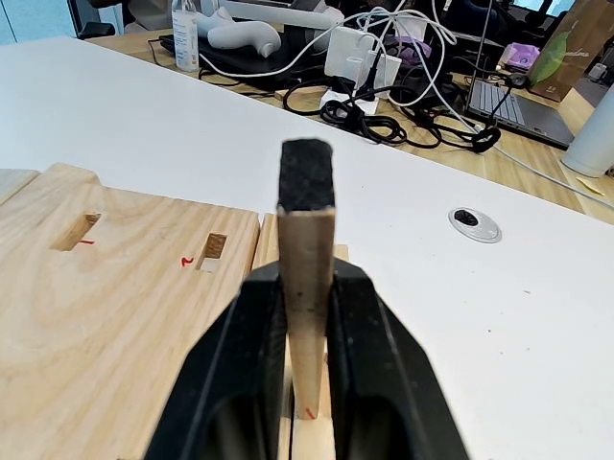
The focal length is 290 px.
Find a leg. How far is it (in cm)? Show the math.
Pixel: (307, 240)
Opposite edges: (281, 278), (332, 278)
Apparent size = 332 - 281 = 51 px
Real size ≈ 1.3 cm
Distance = focal length * real size / apparent size = 290 * 1.3 / 51 = 7.4 cm
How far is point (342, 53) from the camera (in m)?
0.52
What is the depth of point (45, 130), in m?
0.31
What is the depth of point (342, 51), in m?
0.52
